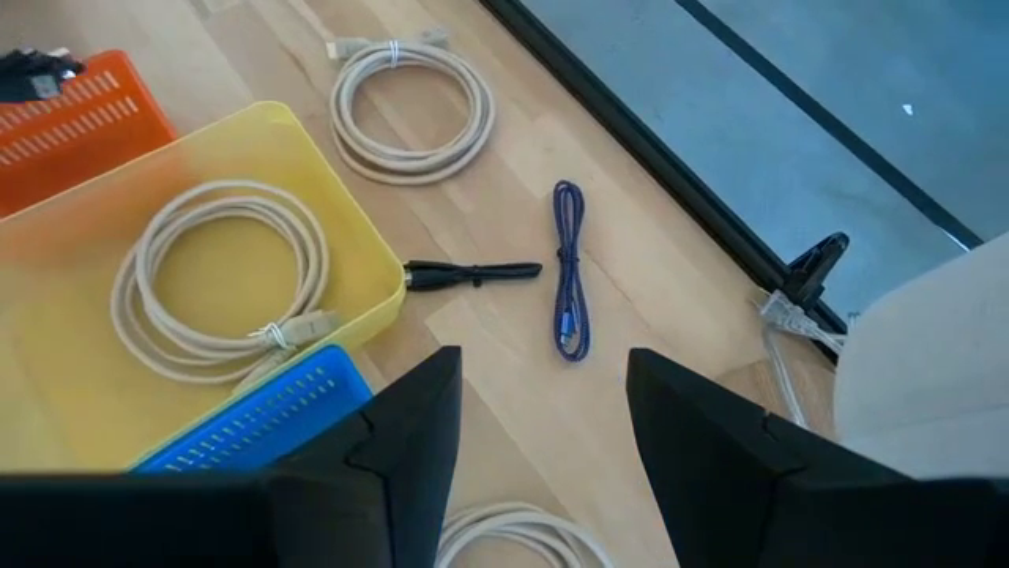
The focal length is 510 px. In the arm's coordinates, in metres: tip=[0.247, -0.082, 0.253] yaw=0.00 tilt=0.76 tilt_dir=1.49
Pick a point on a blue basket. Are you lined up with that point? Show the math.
Blue basket: pixel (300, 403)
Spot straight below the gripper: (489, 456)
Error right in the image ≈ -0.125 m
Error up in the image ≈ 0.029 m
Image right, in the arm's axes = (cos(yaw), sin(yaw)) = (cos(0.00), sin(0.00)) = (1.000, 0.000)
Image up, in the arm's axes = (-sin(yaw), cos(yaw)) = (0.000, 1.000)
Move = error right × image right + error up × image up = -0.125 × (1.000, 0.000) + 0.029 × (0.000, 1.000) = (-0.125, 0.029) m
Target = tip + move = (0.247, -0.082) + (-0.125, 0.029) = (0.122, -0.053) m
Length of the move = √((-0.125)² + 0.029²) = 0.128 m
Lined up (within 0.02 m)? 0.128 ≥ 0.02, so no
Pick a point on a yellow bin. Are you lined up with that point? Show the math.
Yellow bin: pixel (92, 409)
Spot straight below the gripper: (489, 456)
Error right in the image ≈ -0.272 m
Error up in the image ≈ 0.027 m
Image right, in the arm's axes = (cos(yaw), sin(yaw)) = (cos(0.00), sin(0.00)) = (1.000, 0.000)
Image up, in the arm's axes = (-sin(yaw), cos(yaw)) = (0.000, 1.000)
Move = error right × image right + error up × image up = -0.272 × (1.000, 0.000) + 0.027 × (0.000, 1.000) = (-0.272, 0.027) m
Target = tip + move = (0.247, -0.082) + (-0.272, 0.027) = (-0.025, -0.055) m
Length of the move = √((-0.272)² + 0.027²) = 0.273 m
Lined up (within 0.02 m)? 0.273 ≥ 0.02, so no
